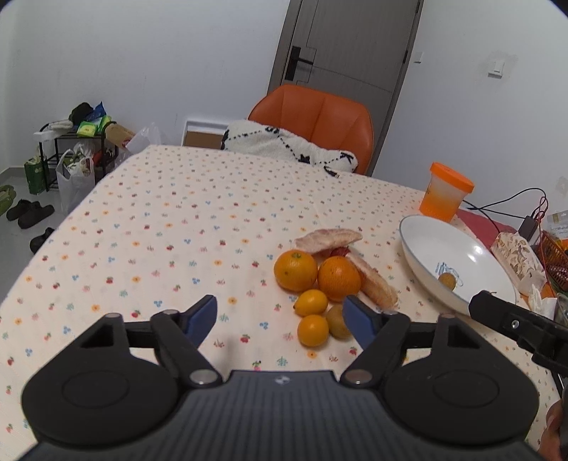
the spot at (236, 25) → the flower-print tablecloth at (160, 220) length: 1.55m.
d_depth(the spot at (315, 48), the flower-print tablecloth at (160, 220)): 1.04m.
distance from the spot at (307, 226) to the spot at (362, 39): 1.64m.
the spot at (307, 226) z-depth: 0.34m.
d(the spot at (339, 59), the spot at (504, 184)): 1.22m.
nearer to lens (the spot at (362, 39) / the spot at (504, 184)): The spot at (504, 184).
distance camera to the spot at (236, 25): 1.19m.
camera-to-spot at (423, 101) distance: 1.26m.
